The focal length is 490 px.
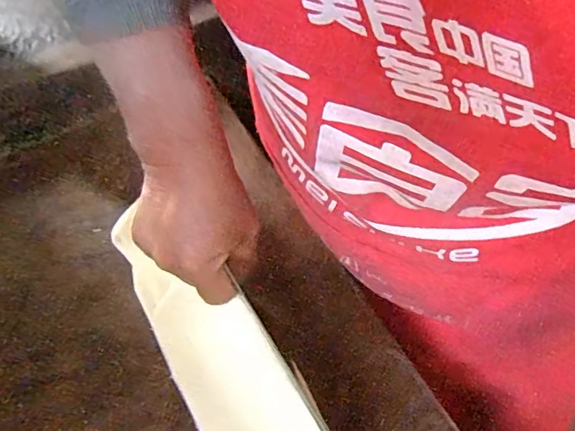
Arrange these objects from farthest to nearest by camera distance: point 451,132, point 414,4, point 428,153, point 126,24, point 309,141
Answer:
1. point 126,24
2. point 309,141
3. point 428,153
4. point 451,132
5. point 414,4

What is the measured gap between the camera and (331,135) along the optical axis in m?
0.24

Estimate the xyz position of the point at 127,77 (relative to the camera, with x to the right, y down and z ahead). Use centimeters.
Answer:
(-9.5, -8.2, 32.9)

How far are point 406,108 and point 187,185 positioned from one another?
7.14 inches

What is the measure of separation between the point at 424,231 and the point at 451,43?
0.15 metres

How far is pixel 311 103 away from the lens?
0.23 meters

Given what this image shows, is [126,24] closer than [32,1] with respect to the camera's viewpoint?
Yes

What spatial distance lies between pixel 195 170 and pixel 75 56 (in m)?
0.32

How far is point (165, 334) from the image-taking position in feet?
1.33

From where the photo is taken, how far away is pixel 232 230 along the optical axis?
344 millimetres

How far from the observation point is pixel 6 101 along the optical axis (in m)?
0.57

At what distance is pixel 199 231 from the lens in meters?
0.33

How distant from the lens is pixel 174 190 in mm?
341

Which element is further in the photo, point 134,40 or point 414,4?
point 134,40

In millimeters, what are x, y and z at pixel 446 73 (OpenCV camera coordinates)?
(57, -49, 174)

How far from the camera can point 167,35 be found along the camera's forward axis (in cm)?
32.2

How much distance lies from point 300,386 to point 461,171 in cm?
21.3

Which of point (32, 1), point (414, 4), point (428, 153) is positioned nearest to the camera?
point (414, 4)

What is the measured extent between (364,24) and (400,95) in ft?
0.10

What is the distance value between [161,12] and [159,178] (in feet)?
0.32

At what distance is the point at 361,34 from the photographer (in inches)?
7.13

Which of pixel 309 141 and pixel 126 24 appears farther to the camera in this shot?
pixel 126 24

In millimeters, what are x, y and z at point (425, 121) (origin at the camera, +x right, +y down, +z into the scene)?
(57, -38, 200)
